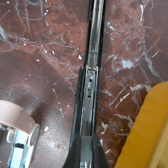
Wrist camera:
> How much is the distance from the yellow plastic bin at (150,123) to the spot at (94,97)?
0.069 m
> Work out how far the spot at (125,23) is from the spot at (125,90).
0.107 m
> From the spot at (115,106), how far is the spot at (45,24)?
0.164 m
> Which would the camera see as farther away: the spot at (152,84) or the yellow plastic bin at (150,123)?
The spot at (152,84)
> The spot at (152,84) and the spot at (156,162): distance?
0.110 m
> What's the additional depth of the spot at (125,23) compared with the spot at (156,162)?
0.080 m
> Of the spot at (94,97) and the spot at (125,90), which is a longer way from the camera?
The spot at (125,90)
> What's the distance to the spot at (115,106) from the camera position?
0.149 m
